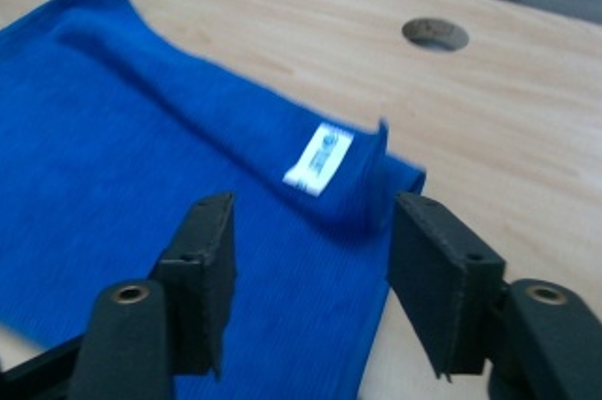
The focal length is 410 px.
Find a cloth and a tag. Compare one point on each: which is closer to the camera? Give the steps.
Cloth: pixel (71, 152), depth ~ 22.1 cm
Tag: pixel (318, 157), depth ~ 19.2 cm
Compare the depths: 19.2 < 22.1
Closer: tag
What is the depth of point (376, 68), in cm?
27.7
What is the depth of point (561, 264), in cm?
18.1
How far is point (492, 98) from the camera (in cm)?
25.6
